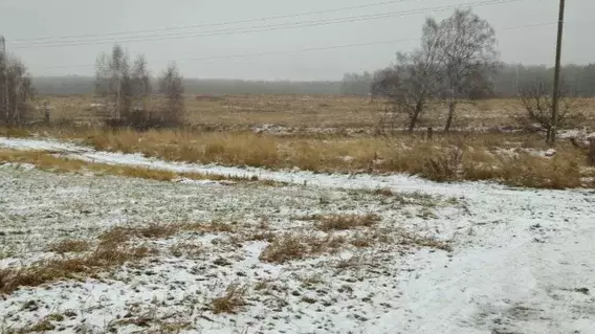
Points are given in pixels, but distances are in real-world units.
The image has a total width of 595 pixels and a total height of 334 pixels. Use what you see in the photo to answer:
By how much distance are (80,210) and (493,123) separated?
155 feet

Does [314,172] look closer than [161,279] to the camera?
No

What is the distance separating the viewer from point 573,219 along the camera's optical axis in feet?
40.2

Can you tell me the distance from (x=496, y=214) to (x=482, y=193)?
424 cm

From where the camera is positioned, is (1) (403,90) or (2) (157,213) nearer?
(2) (157,213)

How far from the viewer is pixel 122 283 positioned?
6.23 m

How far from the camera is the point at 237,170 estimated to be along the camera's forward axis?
23.9m

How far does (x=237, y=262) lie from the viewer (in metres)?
7.55

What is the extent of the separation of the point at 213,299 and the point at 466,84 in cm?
3746

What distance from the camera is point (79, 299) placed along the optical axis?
18.2 ft

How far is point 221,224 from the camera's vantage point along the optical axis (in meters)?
10.1

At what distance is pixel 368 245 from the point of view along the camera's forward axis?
9067 millimetres

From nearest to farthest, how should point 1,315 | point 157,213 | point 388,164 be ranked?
point 1,315 < point 157,213 < point 388,164

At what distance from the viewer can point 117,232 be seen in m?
8.71

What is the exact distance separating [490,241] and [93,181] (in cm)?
1327

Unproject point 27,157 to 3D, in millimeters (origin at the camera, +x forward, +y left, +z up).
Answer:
(25148, 15027, 527)

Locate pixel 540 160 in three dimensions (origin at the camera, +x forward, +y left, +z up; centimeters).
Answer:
(2010, -931, 22)

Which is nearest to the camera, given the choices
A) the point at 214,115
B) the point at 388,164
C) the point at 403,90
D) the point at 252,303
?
the point at 252,303

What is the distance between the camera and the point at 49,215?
10374mm

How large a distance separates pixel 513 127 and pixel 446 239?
37.7 metres

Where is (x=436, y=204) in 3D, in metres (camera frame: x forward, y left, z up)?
(13.87, -3.76, -1.06)

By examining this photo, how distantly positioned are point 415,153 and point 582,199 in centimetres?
765

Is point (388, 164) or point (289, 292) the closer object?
point (289, 292)
